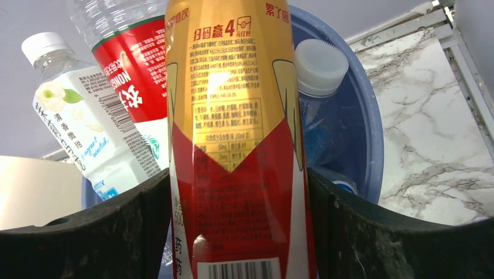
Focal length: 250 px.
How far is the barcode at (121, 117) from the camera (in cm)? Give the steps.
Real span ≈ 3.0 cm
Edge pixels: (106, 96), (130, 130)
Apparent span = √((130 − 106)² + (130 − 96)²) = 42 px
Depth = focal length × real span ÷ apparent span = 250 × 3.0 ÷ 42 = 17.9 cm
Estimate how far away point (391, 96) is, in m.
0.387
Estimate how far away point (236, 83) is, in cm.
10.0
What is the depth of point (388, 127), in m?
0.379
